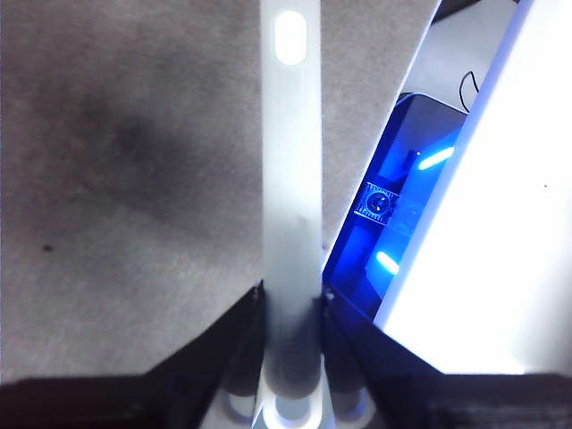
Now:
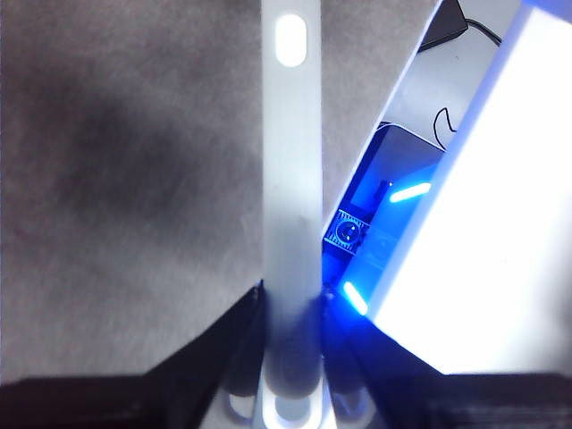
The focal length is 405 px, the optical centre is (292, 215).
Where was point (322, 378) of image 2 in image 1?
moved
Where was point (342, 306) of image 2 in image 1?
on the gripper
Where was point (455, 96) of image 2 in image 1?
[478, 61]
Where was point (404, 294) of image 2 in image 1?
[448, 222]
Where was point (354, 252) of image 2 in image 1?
[385, 223]
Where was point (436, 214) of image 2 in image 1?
[476, 144]
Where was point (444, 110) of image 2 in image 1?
[470, 74]
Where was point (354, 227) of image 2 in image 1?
[384, 198]
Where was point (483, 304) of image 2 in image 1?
[526, 228]
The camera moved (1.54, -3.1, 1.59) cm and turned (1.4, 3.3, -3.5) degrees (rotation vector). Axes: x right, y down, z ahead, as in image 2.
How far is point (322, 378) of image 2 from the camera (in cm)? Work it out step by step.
Match in image 1: it moved, so can't triangulate
Depth by eye ~ 11.9 cm
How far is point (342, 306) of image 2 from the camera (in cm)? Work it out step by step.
Match in image 1: it moves with the camera, so can't triangulate
Depth by eye ~ 11.2 cm
